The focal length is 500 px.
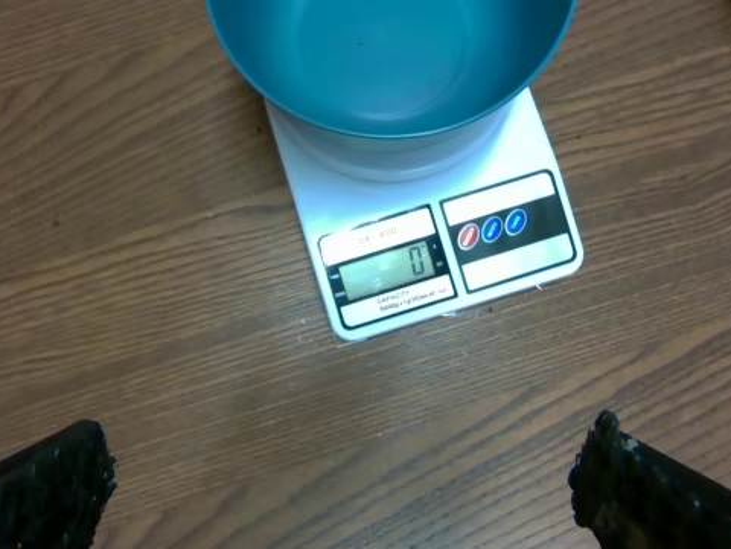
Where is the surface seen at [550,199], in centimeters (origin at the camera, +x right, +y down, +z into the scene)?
(10.6, -4.3, 28.6)

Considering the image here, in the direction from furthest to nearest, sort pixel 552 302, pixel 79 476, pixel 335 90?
pixel 552 302 > pixel 335 90 > pixel 79 476

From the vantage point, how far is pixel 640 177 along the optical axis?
1.014 feet

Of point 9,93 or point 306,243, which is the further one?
point 9,93

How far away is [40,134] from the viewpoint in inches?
12.21

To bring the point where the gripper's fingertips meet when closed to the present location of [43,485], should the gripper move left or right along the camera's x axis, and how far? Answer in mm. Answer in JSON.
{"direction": "left", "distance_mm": 47}

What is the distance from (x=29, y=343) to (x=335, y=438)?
7.62 inches

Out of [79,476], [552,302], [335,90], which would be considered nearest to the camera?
[79,476]

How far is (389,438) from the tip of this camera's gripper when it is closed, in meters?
0.20

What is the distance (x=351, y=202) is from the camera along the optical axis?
28.3cm

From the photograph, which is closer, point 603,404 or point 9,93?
point 603,404

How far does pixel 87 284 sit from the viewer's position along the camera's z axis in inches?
11.71

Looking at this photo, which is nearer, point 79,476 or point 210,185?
point 79,476

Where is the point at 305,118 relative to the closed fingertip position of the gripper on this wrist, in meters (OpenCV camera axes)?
(-0.022, -0.099, 0.110)

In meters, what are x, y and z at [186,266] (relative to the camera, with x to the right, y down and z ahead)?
(-0.110, -0.005, 0.300)

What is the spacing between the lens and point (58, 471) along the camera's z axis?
7.9cm

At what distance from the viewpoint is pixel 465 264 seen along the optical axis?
11.19 inches

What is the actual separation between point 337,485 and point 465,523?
76mm

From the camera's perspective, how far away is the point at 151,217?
0.30 meters

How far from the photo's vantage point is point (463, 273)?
0.28 metres

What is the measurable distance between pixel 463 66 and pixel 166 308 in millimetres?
222

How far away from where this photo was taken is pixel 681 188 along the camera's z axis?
1.012 ft

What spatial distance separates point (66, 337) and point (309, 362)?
0.488ft

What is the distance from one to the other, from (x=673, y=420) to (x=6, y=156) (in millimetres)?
440

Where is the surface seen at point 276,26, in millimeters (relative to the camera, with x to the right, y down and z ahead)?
(-48, -134, 266)

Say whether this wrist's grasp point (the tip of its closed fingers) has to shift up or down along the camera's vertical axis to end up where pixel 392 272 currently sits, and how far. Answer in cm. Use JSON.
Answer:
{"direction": "up", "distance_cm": 3.5}

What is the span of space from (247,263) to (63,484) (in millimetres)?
225
